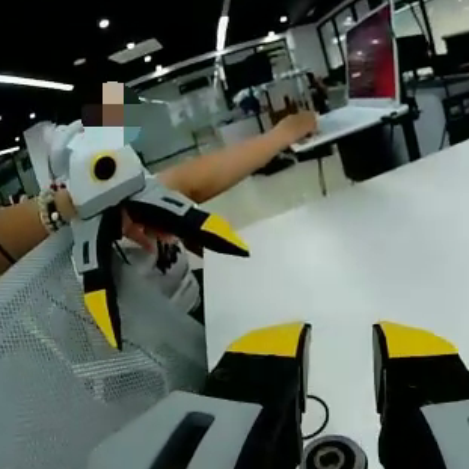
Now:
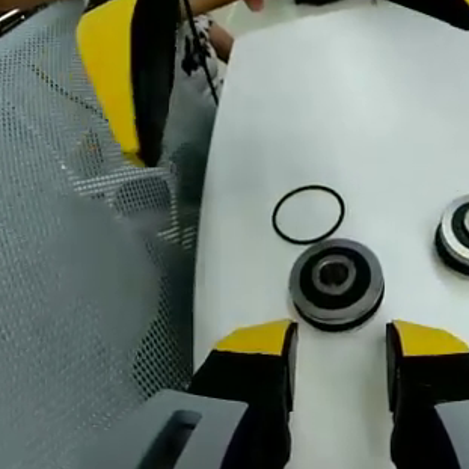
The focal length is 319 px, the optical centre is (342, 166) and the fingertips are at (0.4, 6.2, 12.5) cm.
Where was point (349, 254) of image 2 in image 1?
[338, 445]
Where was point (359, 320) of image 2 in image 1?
out of view
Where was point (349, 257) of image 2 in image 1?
[338, 447]
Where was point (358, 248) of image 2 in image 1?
[344, 440]
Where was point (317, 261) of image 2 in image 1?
[317, 452]
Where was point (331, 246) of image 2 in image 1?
[325, 441]
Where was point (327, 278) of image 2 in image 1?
[325, 462]
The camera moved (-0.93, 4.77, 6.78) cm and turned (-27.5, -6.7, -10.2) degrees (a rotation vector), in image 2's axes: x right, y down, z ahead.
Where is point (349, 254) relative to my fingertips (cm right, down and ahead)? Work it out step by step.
Match in image 1: (338, 445)
Lens distortion: too large to triangulate
Depth ≈ 14.0 cm
Right of the camera = (x - centre x) × depth / focal length = (349 - 342) × 14.0 / 319 = 0.3 cm
Down from the camera = (y - centre y) × depth / focal length = (254 - 166) × 14.0 / 319 = 3.9 cm
Offset = (right, down, depth) - fingertips = (0.3, 3.9, 14.0) - (0.4, 6.2, 12.5) = (-0.1, -2.3, 1.5) cm
Between the fingers? no
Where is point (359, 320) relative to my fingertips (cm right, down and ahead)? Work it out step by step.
Match in image 1: out of view, so can't triangulate
Depth ≈ 12.4 cm
Right of the camera ≈ 0.7 cm
Down from the camera ≈ 6.6 cm
Offset = (right, down, depth) - fingertips = (0.7, 6.6, 12.4) - (0.4, 6.2, 12.5) = (0.3, 0.4, -0.1) cm
Between the fingers? yes
